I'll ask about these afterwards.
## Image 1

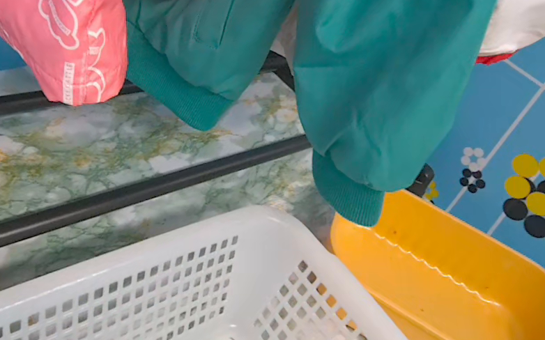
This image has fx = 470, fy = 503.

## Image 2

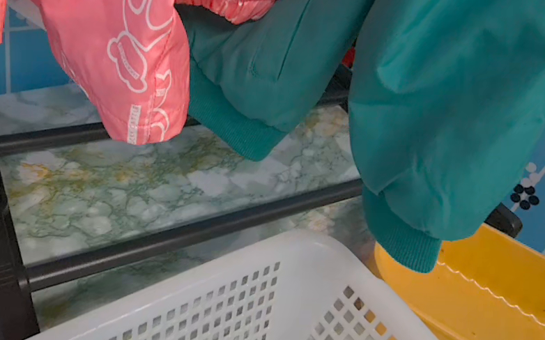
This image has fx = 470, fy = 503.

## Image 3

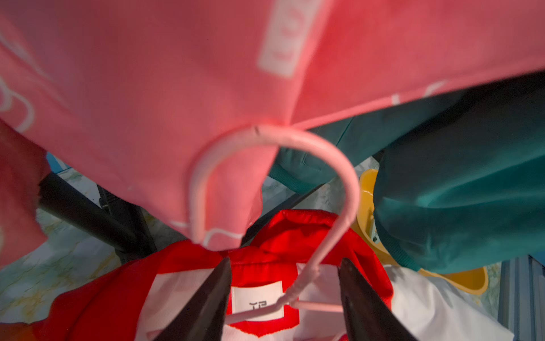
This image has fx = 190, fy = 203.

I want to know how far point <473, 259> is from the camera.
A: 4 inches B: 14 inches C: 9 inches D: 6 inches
D
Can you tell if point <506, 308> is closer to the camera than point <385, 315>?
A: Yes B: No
B
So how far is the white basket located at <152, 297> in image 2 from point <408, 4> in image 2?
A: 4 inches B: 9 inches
B
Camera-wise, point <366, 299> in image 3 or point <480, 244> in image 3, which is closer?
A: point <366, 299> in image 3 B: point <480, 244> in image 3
A
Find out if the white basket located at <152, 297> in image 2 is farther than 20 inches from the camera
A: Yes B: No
B
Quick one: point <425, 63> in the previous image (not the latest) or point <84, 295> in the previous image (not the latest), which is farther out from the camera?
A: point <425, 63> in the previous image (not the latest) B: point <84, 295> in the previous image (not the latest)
B
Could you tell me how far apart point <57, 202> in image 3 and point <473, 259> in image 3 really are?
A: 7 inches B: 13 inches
B
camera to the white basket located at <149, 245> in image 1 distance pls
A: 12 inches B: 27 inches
A
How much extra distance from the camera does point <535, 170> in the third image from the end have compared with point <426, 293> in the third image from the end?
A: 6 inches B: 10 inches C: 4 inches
C
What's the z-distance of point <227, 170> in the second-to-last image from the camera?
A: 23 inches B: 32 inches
A
